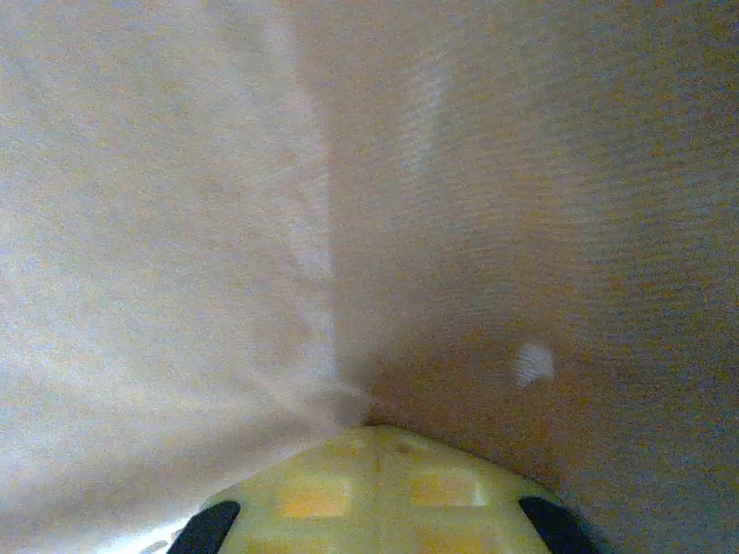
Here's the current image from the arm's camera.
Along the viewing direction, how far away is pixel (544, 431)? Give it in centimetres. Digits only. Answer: 7.8
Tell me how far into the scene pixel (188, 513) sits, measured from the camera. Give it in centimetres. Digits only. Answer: 14.8
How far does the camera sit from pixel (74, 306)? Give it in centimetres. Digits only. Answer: 11.0
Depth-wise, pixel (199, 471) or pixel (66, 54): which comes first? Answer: pixel (66, 54)
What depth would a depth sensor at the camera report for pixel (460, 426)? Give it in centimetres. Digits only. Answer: 8.5
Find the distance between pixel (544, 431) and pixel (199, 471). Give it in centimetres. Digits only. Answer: 10.2
